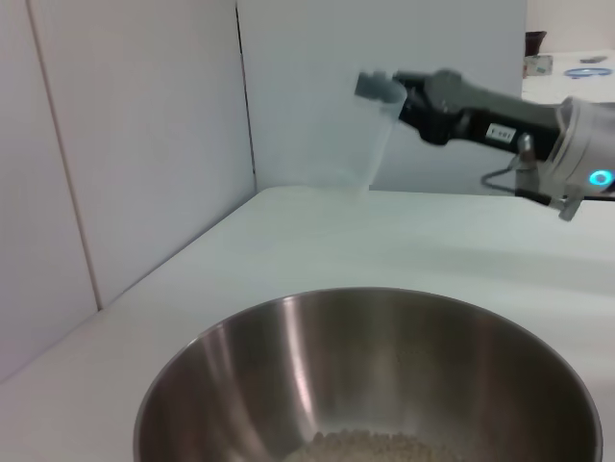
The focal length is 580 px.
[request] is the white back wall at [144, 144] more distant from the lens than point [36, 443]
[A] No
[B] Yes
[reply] [B] Yes
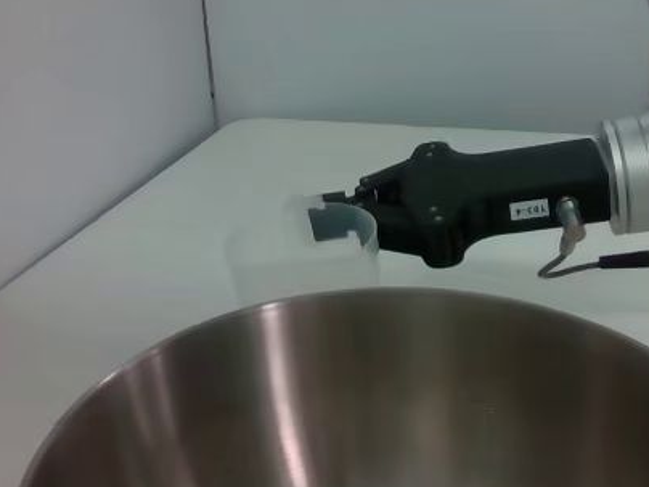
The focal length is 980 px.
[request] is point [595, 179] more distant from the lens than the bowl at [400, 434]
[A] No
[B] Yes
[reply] [B] Yes
